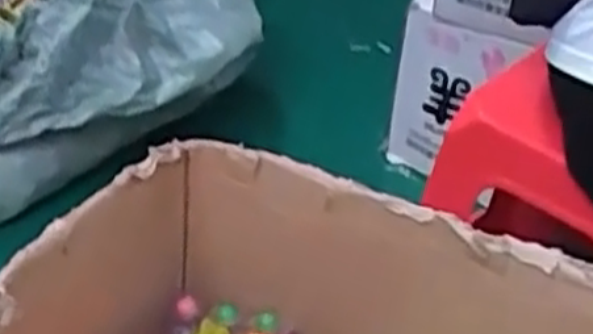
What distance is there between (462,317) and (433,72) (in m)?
0.840

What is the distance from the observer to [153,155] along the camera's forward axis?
2.578ft

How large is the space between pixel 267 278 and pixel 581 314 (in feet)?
0.893

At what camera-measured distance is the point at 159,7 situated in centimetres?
159.2

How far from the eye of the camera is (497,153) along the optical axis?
1033 millimetres

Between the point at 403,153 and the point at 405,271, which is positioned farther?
the point at 403,153

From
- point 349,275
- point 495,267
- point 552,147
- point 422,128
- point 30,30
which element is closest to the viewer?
point 495,267

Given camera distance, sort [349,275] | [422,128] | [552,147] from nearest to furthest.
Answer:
[349,275], [552,147], [422,128]

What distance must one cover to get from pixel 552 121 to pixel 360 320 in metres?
0.292

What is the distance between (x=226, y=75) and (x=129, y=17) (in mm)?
188

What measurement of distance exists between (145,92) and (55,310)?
780 millimetres

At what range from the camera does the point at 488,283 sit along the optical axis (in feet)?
2.512

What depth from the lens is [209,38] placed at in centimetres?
158.7

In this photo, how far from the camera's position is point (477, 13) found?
4.851 feet

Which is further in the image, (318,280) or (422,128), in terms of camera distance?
(422,128)

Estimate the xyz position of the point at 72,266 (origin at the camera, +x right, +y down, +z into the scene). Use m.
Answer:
(-0.168, 0.074, 0.741)

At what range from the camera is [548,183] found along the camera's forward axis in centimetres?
98.2

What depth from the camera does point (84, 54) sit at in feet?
4.977

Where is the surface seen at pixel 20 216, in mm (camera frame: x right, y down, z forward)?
(-427, 76, 1523)

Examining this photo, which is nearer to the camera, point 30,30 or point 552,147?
point 552,147

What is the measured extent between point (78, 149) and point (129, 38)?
187mm

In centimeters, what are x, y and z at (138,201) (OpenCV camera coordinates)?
(-12.3, 2.7, 76.4)

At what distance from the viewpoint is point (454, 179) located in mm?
1147
